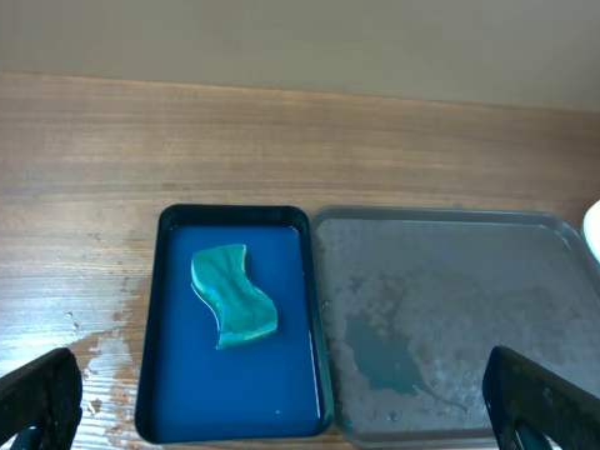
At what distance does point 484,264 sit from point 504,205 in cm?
12.9

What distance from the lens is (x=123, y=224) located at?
520 millimetres

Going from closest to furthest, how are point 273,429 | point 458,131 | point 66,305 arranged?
point 273,429 < point 66,305 < point 458,131

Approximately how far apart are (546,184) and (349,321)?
0.438m

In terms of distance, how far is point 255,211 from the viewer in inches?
20.55

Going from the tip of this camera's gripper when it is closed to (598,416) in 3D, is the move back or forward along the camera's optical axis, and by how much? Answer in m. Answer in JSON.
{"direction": "back", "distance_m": 0.031}

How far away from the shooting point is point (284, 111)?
0.692 m

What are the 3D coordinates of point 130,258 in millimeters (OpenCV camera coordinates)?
(-210, 41, 492)

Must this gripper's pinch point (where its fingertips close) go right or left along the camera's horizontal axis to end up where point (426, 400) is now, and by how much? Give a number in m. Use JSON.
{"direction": "right", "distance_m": 0.143}

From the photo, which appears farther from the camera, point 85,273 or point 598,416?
point 85,273

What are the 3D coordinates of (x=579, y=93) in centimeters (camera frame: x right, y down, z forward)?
(53.0, -25.1, 78.6)

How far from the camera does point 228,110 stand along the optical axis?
2.214ft

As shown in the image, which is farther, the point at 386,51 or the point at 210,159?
the point at 386,51

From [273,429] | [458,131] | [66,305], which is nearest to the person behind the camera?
[273,429]

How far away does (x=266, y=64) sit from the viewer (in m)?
0.682

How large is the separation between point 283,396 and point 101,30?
592 mm

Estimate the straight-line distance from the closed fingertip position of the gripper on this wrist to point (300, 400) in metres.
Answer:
0.362

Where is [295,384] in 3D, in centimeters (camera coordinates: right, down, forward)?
(-0.5, 17.0, 43.3)

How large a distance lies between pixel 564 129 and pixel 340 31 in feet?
1.529

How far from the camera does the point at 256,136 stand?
64.8 cm

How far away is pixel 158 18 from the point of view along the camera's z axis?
1.978 ft

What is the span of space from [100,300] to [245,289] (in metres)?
0.169

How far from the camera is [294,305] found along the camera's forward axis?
19.10 inches

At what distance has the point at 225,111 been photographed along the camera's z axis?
0.672m

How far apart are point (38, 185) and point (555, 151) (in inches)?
32.94

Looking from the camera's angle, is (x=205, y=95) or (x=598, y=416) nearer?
(x=598, y=416)

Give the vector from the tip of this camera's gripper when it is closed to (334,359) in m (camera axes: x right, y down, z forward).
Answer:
(0.043, 0.117, 0.362)
